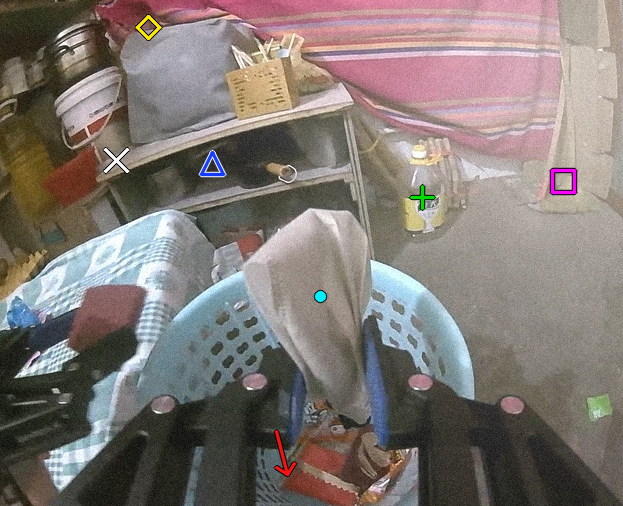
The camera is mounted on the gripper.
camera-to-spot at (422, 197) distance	948 mm
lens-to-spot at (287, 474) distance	305 mm
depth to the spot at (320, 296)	102 mm
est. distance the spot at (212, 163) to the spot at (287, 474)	971 mm
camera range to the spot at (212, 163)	1011 mm
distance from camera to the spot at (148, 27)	801 mm
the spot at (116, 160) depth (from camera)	851 mm
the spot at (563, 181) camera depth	979 mm
